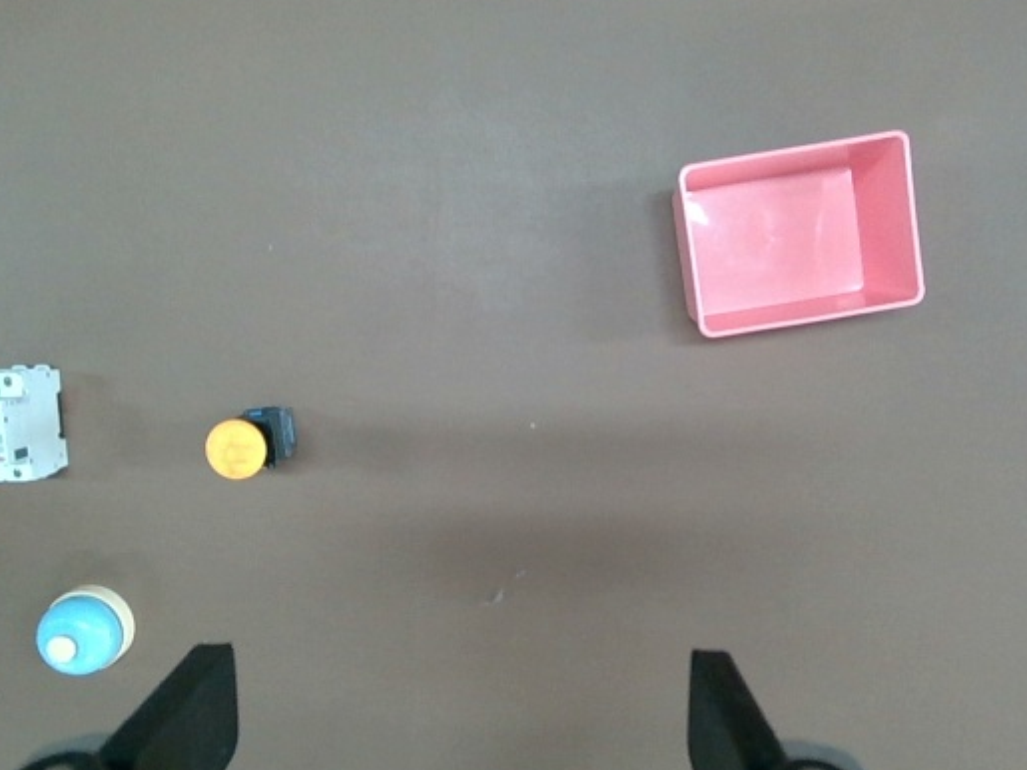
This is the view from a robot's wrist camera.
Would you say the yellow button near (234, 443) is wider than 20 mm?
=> yep
